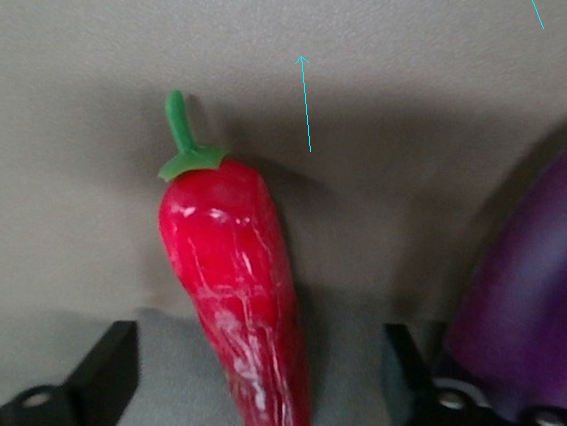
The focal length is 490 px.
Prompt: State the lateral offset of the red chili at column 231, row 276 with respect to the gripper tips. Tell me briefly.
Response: I'd say 0.5 cm to the left.

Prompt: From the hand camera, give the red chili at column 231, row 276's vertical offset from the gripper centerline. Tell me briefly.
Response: Estimate: 3.4 cm up.

